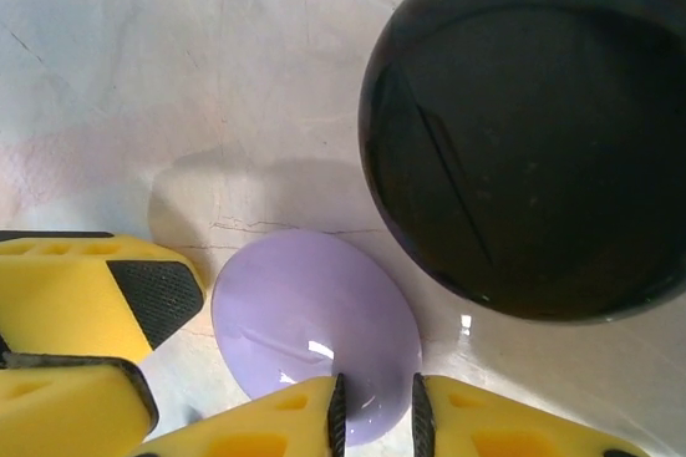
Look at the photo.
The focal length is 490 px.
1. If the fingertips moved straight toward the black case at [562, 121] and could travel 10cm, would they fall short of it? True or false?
false
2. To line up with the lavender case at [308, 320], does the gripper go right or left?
left
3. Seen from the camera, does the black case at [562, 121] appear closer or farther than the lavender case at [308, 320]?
closer
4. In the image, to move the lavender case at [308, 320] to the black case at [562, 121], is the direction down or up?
up
